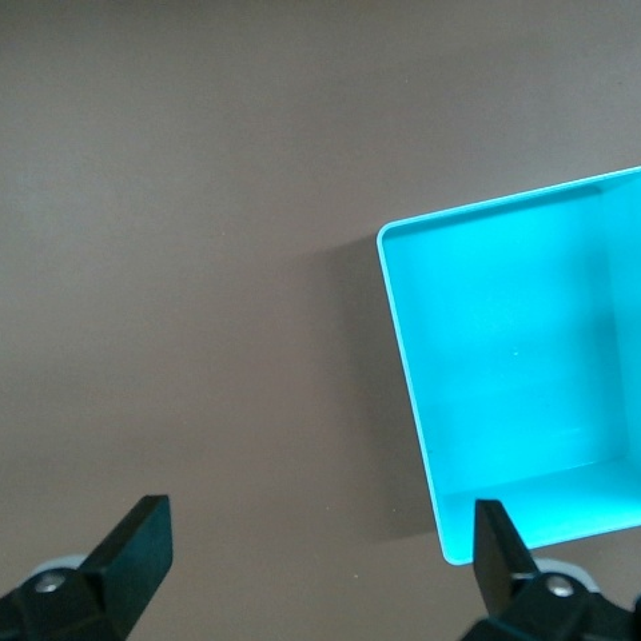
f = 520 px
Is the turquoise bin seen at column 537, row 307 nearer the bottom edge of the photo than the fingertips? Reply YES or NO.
NO.

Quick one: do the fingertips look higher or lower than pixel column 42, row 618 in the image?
Higher.

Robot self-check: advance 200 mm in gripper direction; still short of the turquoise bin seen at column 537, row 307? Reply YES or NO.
YES.

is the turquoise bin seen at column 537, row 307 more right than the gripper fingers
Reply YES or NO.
YES.

